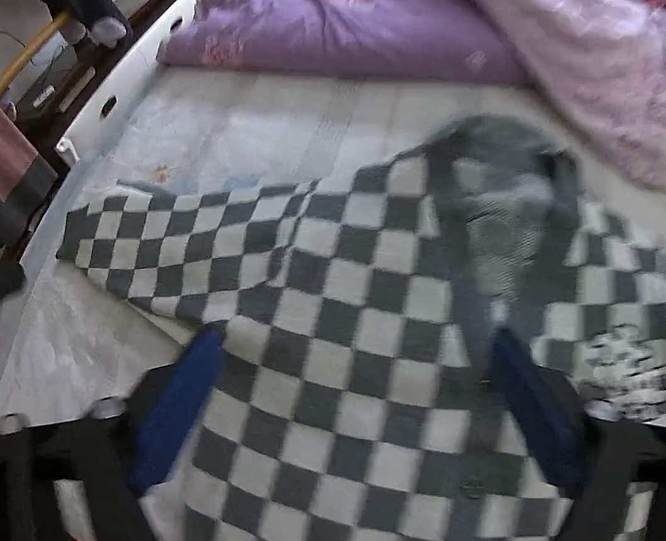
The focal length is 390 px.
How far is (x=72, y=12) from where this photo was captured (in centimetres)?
94.8

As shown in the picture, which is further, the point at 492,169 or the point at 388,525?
the point at 492,169

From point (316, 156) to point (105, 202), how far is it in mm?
343

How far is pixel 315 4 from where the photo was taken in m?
0.649

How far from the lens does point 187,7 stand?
152.2 centimetres

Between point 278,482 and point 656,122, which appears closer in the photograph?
point 278,482

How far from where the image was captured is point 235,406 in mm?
383

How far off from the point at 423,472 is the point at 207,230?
1.259 feet

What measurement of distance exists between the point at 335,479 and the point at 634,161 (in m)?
0.612

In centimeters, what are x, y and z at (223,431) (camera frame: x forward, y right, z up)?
(37.2, -11.4, -17.0)

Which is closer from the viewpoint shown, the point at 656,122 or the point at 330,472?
the point at 330,472

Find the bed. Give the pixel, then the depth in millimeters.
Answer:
(239, 114), 641 millimeters

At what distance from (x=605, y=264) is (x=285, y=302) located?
388 millimetres

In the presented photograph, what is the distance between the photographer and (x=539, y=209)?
43.2 centimetres

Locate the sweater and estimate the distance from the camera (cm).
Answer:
[352, 296], 42.5 cm

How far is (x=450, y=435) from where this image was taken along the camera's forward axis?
35.5 centimetres

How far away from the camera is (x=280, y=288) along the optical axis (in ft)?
1.413

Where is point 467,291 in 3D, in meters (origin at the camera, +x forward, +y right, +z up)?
(0.412, 0.148, -0.025)

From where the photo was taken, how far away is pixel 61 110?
43.18 inches
